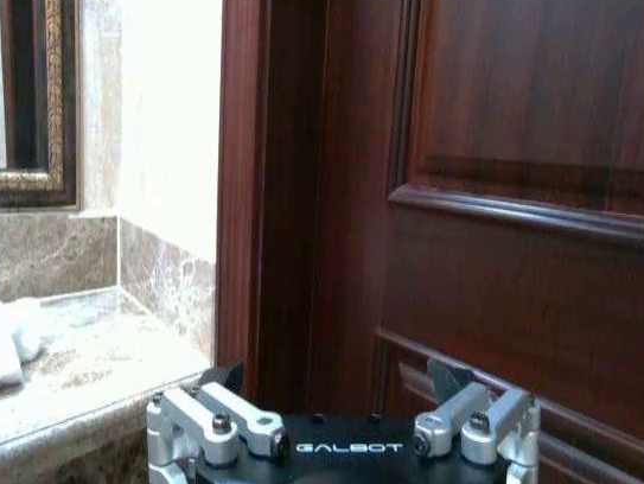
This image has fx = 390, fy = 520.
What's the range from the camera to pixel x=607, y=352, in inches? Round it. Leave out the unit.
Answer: 13
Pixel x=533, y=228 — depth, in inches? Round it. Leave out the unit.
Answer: 15
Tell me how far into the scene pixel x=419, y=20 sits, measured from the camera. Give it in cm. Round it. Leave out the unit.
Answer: 44
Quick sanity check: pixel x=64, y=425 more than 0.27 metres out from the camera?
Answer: Yes
